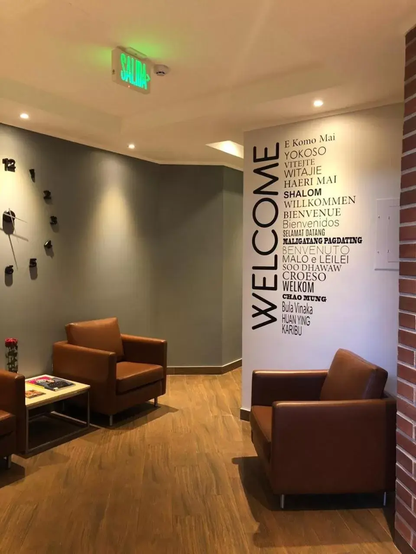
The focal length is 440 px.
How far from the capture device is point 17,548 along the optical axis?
2.28 meters

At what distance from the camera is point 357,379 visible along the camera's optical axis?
9.34ft

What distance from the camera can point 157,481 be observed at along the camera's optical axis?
2.99m

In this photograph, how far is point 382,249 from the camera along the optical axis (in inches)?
130

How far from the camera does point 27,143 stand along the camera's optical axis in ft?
13.2

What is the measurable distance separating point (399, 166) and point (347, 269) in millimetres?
850

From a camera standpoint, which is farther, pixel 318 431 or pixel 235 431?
pixel 235 431

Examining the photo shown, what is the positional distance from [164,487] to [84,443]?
971mm

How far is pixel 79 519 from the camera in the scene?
100 inches

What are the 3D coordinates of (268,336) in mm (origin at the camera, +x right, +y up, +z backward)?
(542, -538, -3934)

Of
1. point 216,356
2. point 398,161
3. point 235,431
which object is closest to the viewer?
point 398,161

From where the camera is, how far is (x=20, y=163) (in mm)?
3973

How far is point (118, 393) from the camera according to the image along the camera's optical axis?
387 centimetres

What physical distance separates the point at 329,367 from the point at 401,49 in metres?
2.20

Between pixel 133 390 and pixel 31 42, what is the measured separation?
112 inches

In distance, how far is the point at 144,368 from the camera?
4.21 meters

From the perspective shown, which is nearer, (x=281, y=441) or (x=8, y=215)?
(x=281, y=441)

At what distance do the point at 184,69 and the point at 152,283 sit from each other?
114 inches

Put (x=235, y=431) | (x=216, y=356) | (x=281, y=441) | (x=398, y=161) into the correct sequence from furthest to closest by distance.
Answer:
1. (x=216, y=356)
2. (x=235, y=431)
3. (x=398, y=161)
4. (x=281, y=441)

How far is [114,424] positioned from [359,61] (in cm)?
344

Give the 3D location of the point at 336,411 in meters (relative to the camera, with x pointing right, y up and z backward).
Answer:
(0.76, -0.80, -2.60)

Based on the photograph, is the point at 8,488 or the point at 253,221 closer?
the point at 8,488

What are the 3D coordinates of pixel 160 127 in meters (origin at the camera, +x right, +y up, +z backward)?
(-0.43, 1.37, -4.04)
